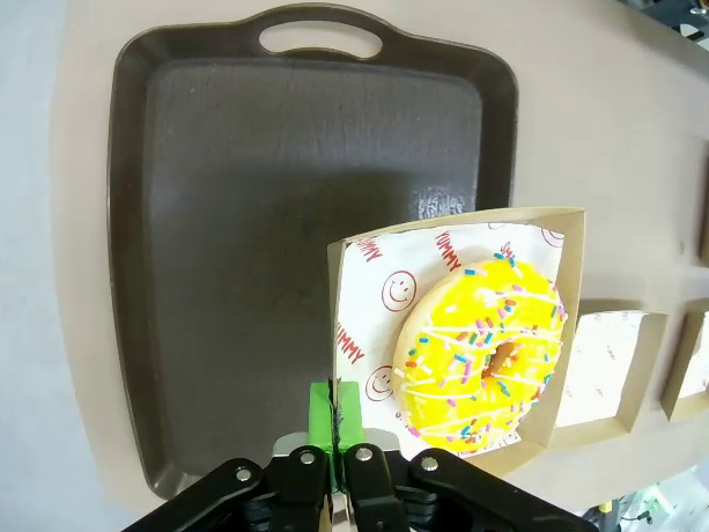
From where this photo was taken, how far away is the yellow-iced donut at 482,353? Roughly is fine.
17 centimeters
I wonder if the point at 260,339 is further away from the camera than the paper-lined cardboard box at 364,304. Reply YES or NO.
YES
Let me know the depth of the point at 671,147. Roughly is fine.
34 centimeters
